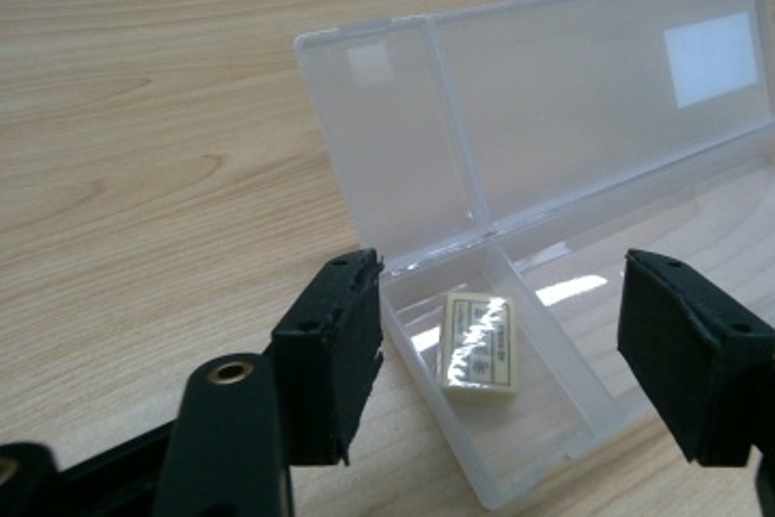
(1) For a two-finger grasp, how wide is the small cream eraser at (481, 358)? (Unit: inches) Reply in plain English.
Solution: A grasp on the small cream eraser at (481, 358) requires a jaw opening of about 0.9 inches.
(2) I'd like to know the distance between the box at (558, 134) and the small cream eraser at (481, 358). (Unit: inches) Reply in plain English.
Solution: Measured point to point, the box at (558, 134) and the small cream eraser at (481, 358) are 3.4 inches apart.
